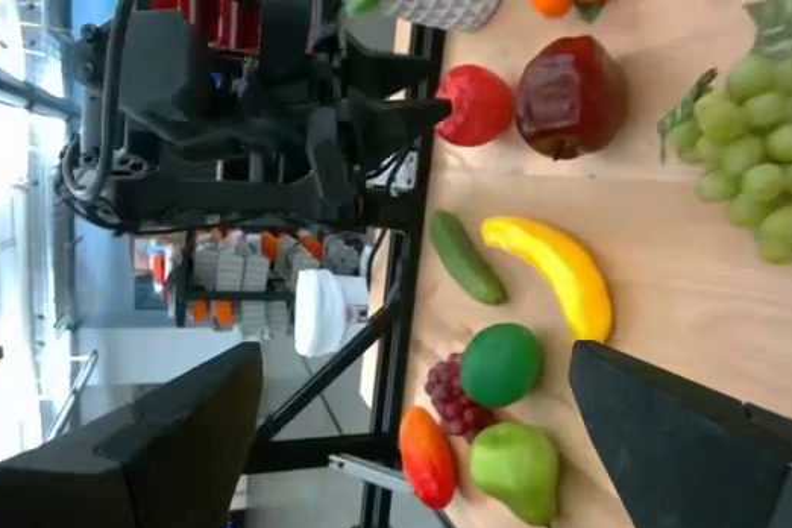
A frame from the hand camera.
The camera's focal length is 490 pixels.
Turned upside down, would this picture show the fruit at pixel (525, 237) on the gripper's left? Yes.
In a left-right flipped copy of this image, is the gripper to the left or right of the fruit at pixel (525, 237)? Right.
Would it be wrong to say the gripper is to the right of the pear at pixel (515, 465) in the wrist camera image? Yes.
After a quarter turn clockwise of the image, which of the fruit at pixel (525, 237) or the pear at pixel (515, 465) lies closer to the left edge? The pear.
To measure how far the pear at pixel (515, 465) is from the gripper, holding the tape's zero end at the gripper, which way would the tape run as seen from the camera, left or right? Right.
